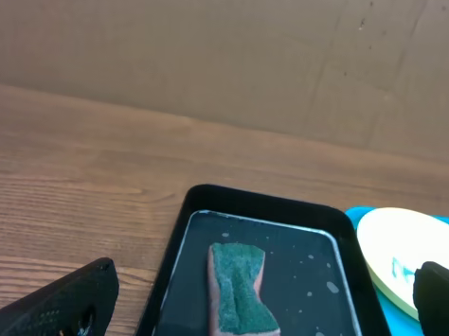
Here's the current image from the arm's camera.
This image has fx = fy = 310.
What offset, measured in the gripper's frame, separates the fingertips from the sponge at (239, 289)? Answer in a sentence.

The gripper-frame move from the fingertips to the sponge at (239, 289) is 2.3 centimeters left, 13.0 centimeters down and 11.2 centimeters forward.

